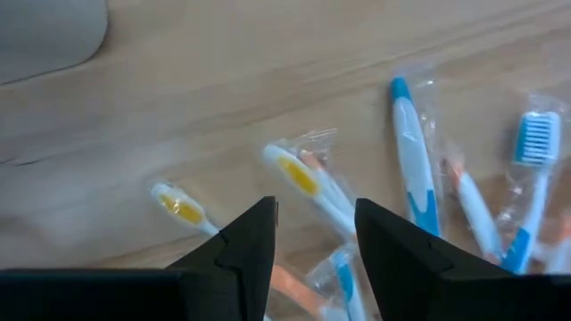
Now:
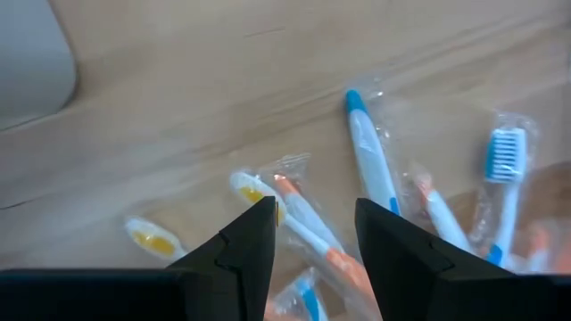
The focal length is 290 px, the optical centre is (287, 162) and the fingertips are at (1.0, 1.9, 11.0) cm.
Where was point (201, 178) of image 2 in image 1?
[230, 146]
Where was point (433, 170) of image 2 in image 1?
[465, 151]
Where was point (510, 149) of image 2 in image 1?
[543, 132]
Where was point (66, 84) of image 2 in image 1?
[96, 33]
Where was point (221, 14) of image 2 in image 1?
out of view
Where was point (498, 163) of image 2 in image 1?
[529, 146]
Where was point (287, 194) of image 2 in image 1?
[316, 170]
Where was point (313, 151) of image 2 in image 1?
[342, 125]
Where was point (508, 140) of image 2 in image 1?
[541, 123]
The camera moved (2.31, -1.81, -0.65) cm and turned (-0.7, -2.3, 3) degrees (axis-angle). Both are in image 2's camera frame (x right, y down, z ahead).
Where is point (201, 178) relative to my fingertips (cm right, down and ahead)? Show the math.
Match in image 1: (230, 146)
Lens distortion: small
Corrected for the turn = (230, 146) rotated by (0.7, 2.3, -3) degrees = (241, 145)
Shift in x = 241 - 201 = 40 px
Pixels from centre = 241 - 287 = -46 px
Depth = (focal length · move right - pixels from centre · move ahead) / shift = (290 · 2.31 - (-46) · (-0.65)) / 40 = (669.9 - 29.9) / 40 = 640 / 40 = 16.0 cm
Right of the camera = (x - centre x) · depth / focal length = (201 - 287) · 16.0 / 290 = -4.7 cm
Down from the camera = (y - centre y) · depth / focal length = (178 - 162) · 16.0 / 290 = 0.9 cm
From the fingertips = (right, down, depth) - fingertips = (-4.7, 0.9, 16.0) - (1.0, 1.9, 11.0) = (-5.7, -1.0, 5.0) cm
If I closed now, would that point be between the fingertips? no
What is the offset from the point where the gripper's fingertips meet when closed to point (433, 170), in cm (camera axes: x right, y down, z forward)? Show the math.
Match in image 1: (465, 151)
Lens distortion: small
Corrected for the turn = (465, 151) rotated by (0.7, 2.3, -3) degrees = (481, 137)
Shift in x = 481 - 433 = 48 px
Pixels from centre = 481 - 287 = 194 px
Depth = (focal length · move right - pixels from centre · move ahead) / shift = (290 · 2.31 - 194 · (-0.65)) / 48 = (669.9 - (-126.1)) / 48 = 796 / 48 = 16.6 cm
Right of the camera = (x - centre x) · depth / focal length = (433 - 287) · 16.6 / 290 = 8.4 cm
Down from the camera = (y - centre y) · depth / focal length = (170 - 162) · 16.6 / 290 = 0.5 cm
From the fingertips = (right, down, depth) - fingertips = (8.4, 0.5, 16.6) - (1.0, 1.9, 11.0) = (7.4, -1.4, 5.6) cm
If I closed now, would that point be between the fingertips? no
